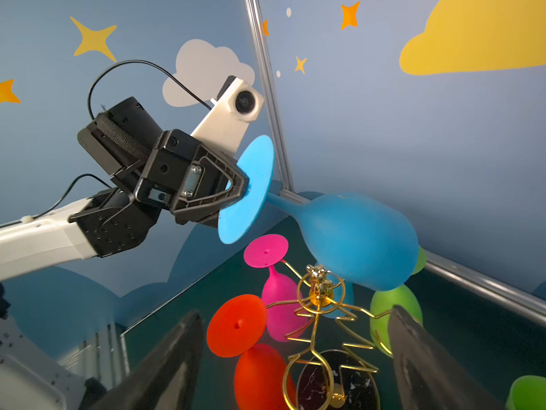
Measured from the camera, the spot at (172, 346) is 8 cm away.
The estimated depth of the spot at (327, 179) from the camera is 81 cm.
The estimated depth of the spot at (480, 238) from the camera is 50 cm.
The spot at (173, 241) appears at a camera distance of 82 cm.
